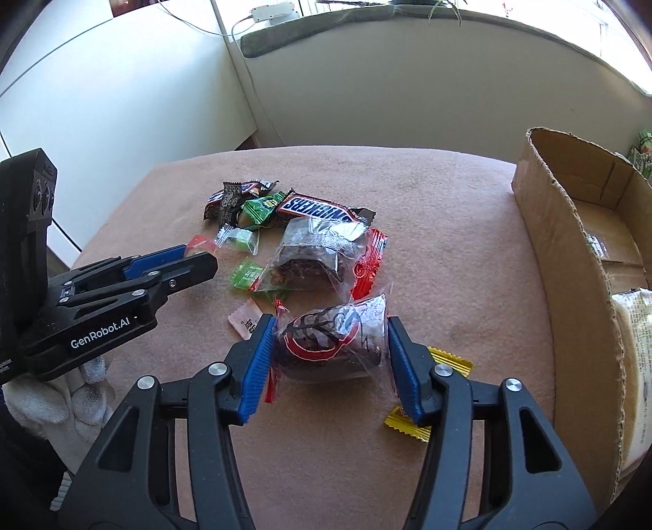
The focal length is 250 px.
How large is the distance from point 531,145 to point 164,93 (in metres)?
0.64

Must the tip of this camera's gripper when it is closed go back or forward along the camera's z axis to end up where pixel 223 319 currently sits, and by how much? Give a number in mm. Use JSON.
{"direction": "forward", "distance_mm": 30}

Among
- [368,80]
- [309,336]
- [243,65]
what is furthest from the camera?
[243,65]

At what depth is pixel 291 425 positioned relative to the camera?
10.9cm

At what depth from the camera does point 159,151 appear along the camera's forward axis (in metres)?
0.43

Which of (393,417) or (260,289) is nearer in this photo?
(393,417)

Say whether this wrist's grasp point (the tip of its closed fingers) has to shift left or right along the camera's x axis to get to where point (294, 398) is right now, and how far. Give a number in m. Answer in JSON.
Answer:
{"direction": "left", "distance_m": 0.019}

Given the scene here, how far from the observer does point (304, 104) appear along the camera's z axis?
593mm

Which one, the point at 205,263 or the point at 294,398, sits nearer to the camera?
the point at 294,398

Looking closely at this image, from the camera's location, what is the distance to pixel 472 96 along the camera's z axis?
0.42 m

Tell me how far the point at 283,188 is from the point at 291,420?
0.20 meters

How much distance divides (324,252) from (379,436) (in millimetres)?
102

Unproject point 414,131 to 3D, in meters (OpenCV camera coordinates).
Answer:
(0.218, -0.320, 0.556)

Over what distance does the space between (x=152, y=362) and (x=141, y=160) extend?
0.46 meters

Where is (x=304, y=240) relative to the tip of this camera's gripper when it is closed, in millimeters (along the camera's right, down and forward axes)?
(-15, -46, 17)

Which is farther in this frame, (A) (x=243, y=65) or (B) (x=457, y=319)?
(A) (x=243, y=65)

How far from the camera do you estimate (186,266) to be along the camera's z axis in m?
0.14

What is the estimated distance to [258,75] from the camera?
0.55 metres

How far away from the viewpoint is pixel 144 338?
0.515 feet

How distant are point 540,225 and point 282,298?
7.01 inches

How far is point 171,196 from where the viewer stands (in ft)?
0.96

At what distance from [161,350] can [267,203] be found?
0.15m

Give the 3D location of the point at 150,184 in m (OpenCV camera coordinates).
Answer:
(-0.316, -0.128, 0.352)

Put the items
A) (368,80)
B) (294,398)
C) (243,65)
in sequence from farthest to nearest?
(243,65) → (368,80) → (294,398)

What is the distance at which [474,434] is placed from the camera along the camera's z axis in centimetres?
8.4

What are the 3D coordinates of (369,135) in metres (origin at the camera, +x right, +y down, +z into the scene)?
(0.111, -0.326, 0.612)

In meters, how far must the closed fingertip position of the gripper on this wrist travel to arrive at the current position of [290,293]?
0.04
